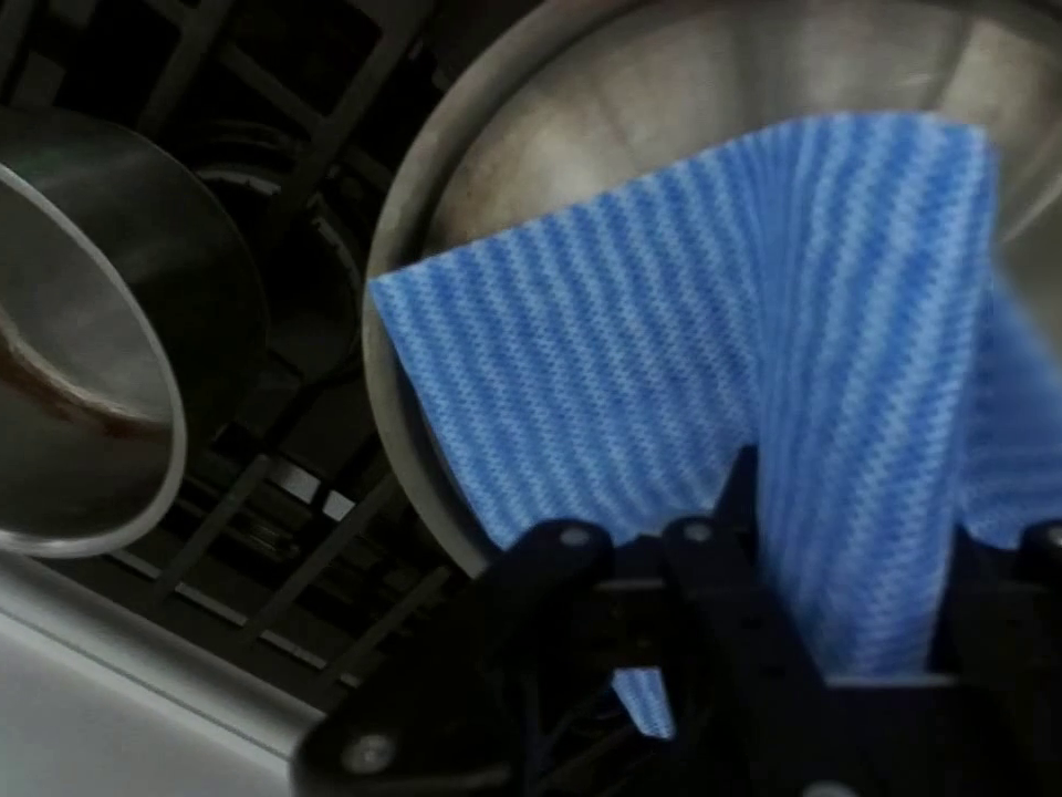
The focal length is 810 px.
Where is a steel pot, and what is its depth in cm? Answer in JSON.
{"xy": [139, 244], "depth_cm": 24.8}
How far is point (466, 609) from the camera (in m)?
0.107
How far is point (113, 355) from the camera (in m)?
0.342
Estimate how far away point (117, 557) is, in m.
0.432
